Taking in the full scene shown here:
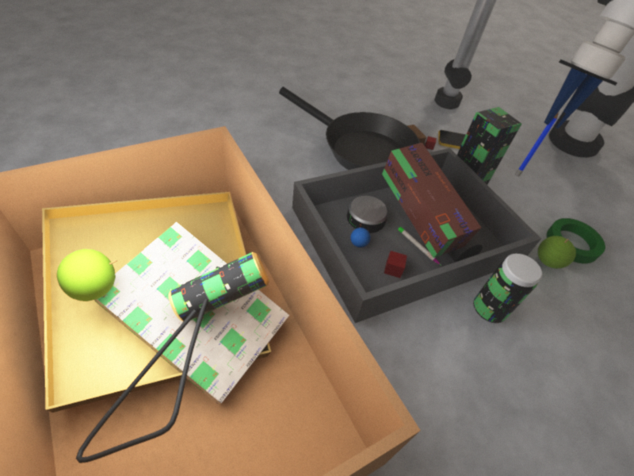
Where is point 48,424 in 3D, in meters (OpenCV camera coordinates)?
(-0.364, 0.252, 0.535)

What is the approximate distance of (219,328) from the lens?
0.59 meters

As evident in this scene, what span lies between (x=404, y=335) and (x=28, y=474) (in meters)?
0.54

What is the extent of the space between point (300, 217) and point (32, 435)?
54.4 centimetres

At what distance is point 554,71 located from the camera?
145.9cm

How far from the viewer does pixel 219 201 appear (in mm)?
743

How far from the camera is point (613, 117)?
3.279 feet

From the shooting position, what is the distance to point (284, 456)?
542mm

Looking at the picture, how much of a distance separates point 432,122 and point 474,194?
0.35 metres

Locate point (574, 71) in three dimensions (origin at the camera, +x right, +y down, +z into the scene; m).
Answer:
(0.485, -0.313, 0.742)

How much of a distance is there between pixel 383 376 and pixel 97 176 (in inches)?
22.52

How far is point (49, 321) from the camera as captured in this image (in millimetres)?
553

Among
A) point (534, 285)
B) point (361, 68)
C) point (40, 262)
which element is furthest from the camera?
point (361, 68)

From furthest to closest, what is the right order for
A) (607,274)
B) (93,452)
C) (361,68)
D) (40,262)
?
(361,68) → (607,274) → (40,262) → (93,452)

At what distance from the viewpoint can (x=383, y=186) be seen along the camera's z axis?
919mm

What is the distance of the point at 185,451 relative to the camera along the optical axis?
0.53m

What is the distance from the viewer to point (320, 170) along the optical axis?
3.129 feet

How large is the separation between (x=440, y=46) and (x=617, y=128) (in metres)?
0.67

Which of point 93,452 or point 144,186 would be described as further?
point 144,186

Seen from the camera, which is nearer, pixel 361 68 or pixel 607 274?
pixel 607 274

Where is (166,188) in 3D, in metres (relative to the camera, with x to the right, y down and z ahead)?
(-0.294, -0.096, 0.766)

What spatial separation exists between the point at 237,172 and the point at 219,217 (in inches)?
3.51

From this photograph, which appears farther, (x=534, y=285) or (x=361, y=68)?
(x=361, y=68)
